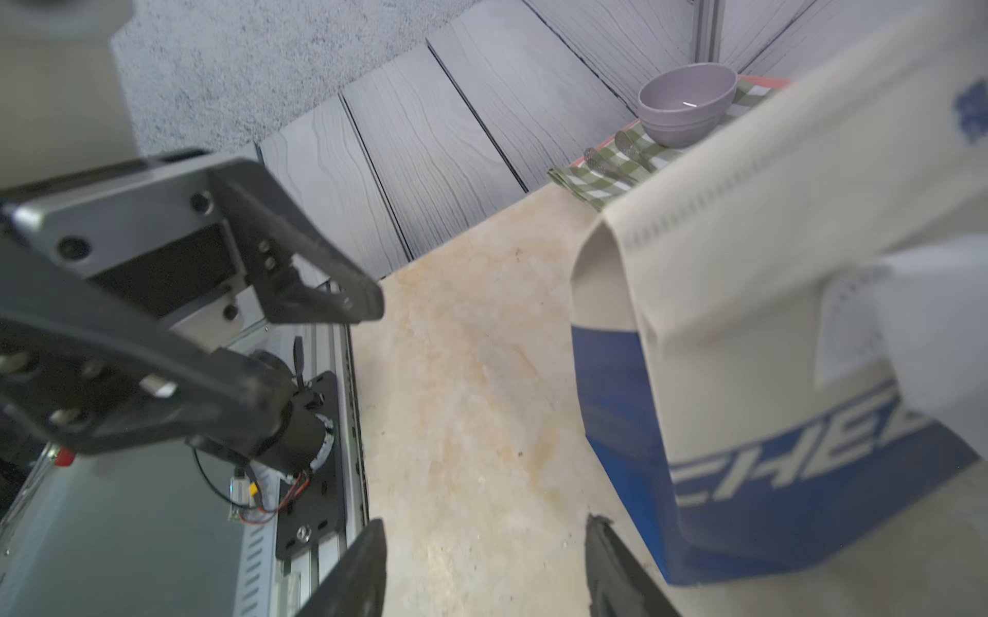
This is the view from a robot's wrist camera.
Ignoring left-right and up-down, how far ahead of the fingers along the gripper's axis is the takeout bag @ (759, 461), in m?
roughly 0.016 m

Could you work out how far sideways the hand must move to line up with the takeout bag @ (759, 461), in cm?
right by 8.3 cm

